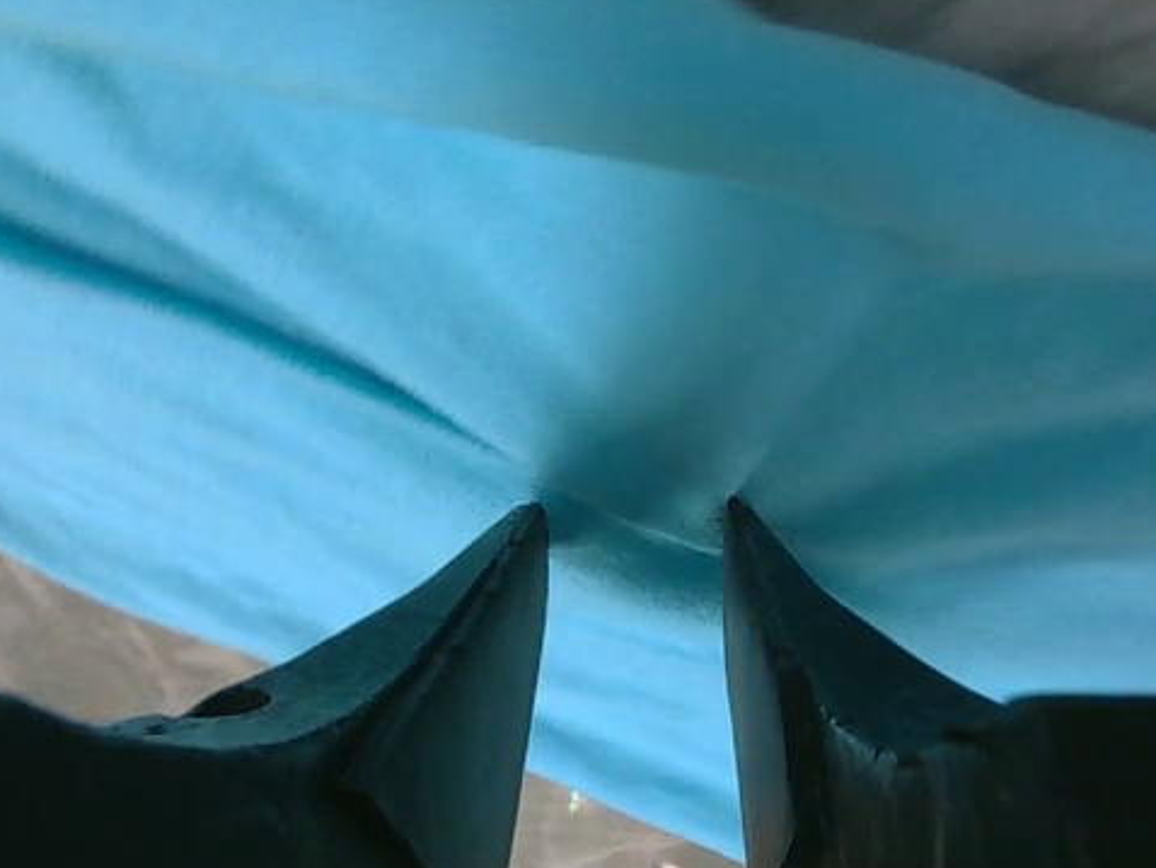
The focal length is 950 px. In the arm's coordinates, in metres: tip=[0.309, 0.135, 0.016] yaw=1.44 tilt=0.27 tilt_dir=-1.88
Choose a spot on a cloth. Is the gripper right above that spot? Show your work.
Cloth: at (347, 201)
Spot straight below the gripper: (632, 523)
Gap right in the image ~ -0.036 m
Gap up in the image ~ 0.053 m
Image right, in the arm's axes = (cos(yaw), sin(yaw)) = (cos(1.44), sin(1.44)) = (0.130, 0.991)
Image up, in the arm's axes = (-sin(yaw), cos(yaw)) = (-0.991, 0.130)
Move = gap right * image right + gap up * image up = -0.036 * (0.130, 0.991) + 0.053 * (-0.991, 0.130) = (-0.057, -0.029) m
New position = tip + move = (0.309, 0.135) + (-0.057, -0.029) = (0.252, 0.106) m
Distance to move = sqrt((-0.057)**2 + (-0.029)**2) = 0.064 m
Lined up (within 0.02 m)? 0.064 >= 0.02, so no
